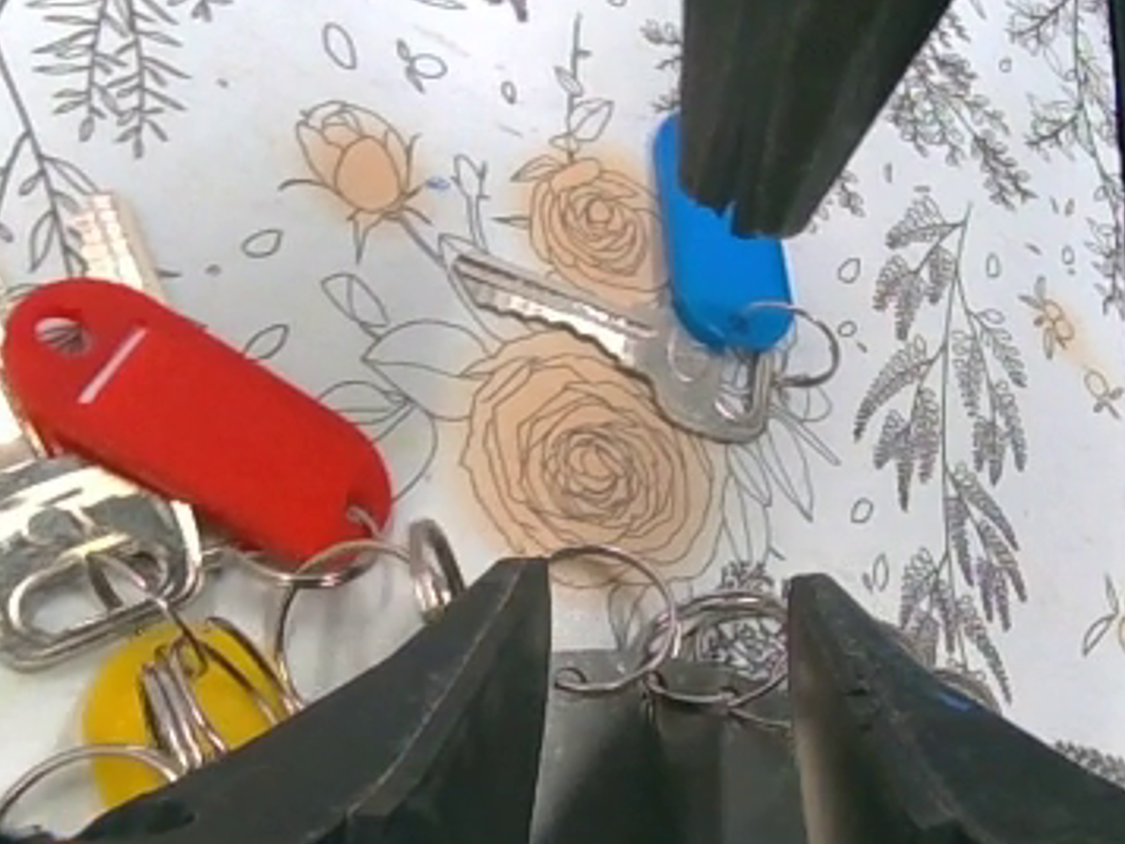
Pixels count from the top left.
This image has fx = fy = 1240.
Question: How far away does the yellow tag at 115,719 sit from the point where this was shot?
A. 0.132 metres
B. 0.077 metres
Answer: A

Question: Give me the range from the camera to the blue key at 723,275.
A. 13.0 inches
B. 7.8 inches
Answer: B

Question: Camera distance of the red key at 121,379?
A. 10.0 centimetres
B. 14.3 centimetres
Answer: B

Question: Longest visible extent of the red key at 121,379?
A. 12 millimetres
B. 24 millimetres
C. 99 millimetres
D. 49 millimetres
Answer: D

